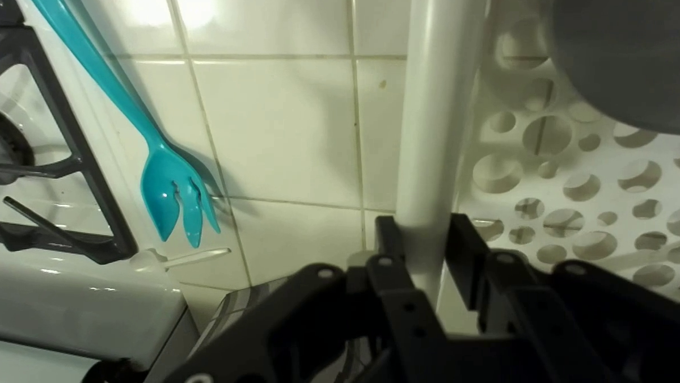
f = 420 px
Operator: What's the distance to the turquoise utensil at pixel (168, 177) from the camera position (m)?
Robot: 0.337 meters
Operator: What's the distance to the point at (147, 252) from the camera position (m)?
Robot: 0.425 meters
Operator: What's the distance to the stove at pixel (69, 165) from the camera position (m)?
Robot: 0.370 meters
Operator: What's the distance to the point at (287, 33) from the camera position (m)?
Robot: 0.253 meters
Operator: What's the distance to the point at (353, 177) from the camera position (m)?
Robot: 0.302 meters
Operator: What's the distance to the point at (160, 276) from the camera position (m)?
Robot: 0.436 meters
